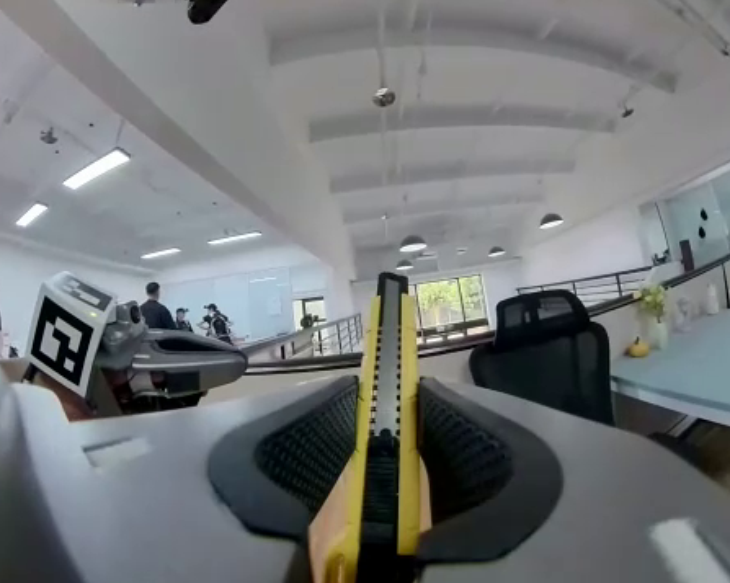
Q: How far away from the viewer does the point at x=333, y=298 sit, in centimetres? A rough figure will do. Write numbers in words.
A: Six hundred eighteen centimetres.
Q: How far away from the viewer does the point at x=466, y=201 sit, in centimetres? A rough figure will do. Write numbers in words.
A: Five hundred sixty-three centimetres.
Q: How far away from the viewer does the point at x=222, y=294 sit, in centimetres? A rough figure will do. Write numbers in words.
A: Six hundred eighteen centimetres.
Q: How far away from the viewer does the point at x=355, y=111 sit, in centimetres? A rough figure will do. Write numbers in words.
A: Two hundred eighty-four centimetres.
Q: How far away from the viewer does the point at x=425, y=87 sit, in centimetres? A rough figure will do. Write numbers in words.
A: Two hundred forty centimetres.
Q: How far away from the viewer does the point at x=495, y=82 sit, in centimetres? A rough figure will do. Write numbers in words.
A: Two hundred twenty-three centimetres.
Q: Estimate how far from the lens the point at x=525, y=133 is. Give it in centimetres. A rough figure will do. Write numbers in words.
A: Three hundred sixteen centimetres.
